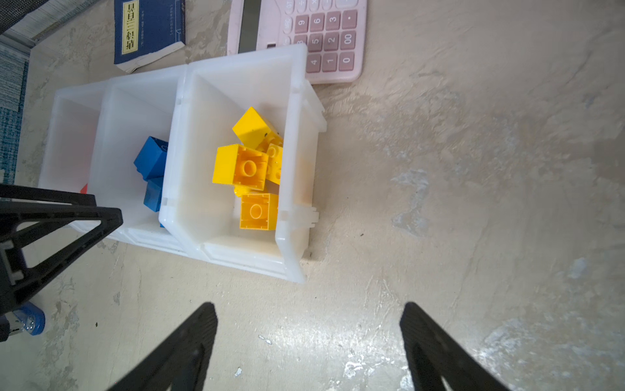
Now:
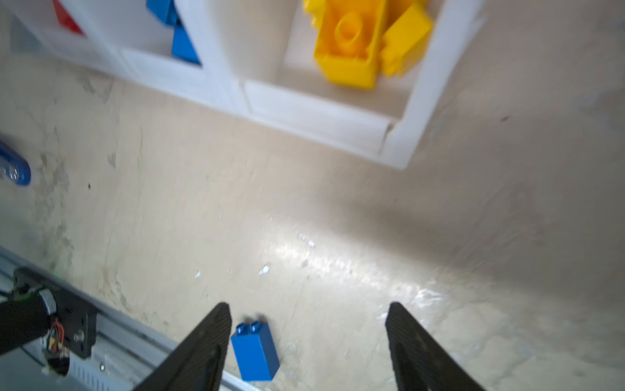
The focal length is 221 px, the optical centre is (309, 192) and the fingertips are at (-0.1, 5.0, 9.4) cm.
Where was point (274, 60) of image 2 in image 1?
[224, 218]
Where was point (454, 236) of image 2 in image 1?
[355, 317]
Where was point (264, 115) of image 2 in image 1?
[219, 259]
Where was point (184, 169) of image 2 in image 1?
[173, 298]
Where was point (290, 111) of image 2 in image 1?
[232, 258]
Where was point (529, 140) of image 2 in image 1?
[377, 246]
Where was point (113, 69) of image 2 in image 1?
[119, 238]
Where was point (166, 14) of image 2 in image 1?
[155, 208]
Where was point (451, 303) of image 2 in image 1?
[367, 369]
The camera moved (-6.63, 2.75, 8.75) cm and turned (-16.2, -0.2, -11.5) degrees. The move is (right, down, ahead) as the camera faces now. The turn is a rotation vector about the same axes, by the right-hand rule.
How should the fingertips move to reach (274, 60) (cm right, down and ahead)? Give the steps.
Same point in image 1: (224, 218)
Lens distortion: small, but non-square pixels can throw off triangulation
Depth ≈ 16.2 cm
Right of the camera ≈ -2.6 cm
Down from the camera ≈ -9.1 cm
Offset = (right, down, depth) − fingertips = (-2.6, -9.1, 16.2) − (-0.1, 5.0, 9.4) = (-2.5, -14.1, 6.8) cm
Would closing now pinch that exact spot? no
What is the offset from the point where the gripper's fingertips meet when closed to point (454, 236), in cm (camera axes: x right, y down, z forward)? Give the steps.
Same point in image 1: (355, 317)
Lens distortion: small
Corrected for the turn = (355, 317) rotated by (16.2, 0.2, 11.5) degrees = (334, 250)
Disparity in x = 334 − 454 = -120 px
Pixels from centre = 334 − 309 = 25 px
Depth = (focal length × move right − pixels from centre × move ahead) / disparity = (221 × (-6.63) − 25 × 8.75) / (-120) = (-1465.23 − 218.75) / (-120) = -1683.98 / (-120) = 14.0 cm
Right of the camera ≈ 9.2 cm
Down from the camera ≈ 2.6 cm
Offset = (right, down, depth) − fingertips = (9.2, 2.6, 14.0) − (-0.1, 5.0, 9.4) = (9.3, -2.4, 4.6) cm
Would closing now pinch that exact spot? no
